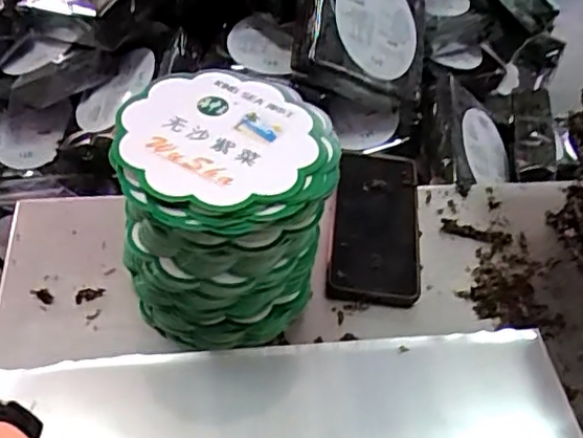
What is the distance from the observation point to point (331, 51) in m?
0.87

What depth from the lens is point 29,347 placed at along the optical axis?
0.48m

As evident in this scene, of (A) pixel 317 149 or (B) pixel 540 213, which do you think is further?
(B) pixel 540 213

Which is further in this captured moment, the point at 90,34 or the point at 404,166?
the point at 90,34

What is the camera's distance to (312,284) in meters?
0.52

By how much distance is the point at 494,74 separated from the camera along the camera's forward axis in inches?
43.65

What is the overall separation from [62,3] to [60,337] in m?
0.60

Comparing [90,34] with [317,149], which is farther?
[90,34]

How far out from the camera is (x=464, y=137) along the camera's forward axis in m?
0.89

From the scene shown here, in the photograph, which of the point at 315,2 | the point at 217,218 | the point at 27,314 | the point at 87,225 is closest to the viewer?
the point at 217,218

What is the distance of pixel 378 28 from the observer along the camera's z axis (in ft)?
2.92

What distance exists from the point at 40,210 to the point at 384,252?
0.987 ft

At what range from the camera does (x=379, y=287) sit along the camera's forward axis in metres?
0.53

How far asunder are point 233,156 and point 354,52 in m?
0.51

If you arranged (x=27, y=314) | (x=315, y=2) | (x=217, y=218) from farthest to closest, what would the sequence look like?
(x=315, y=2)
(x=27, y=314)
(x=217, y=218)

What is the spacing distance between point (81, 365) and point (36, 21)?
0.67m

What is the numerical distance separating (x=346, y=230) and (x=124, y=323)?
0.20 metres

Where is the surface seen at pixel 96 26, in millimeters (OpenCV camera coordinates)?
(-262, -258, 879)

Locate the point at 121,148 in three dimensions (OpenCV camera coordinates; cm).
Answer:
(-10.9, -4.5, 41.7)

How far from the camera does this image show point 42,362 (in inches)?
18.29

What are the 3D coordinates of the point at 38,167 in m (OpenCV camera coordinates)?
(-0.394, -0.080, 1.008)

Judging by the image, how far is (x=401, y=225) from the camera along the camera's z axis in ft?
1.85

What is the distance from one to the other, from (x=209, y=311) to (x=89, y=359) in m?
0.10
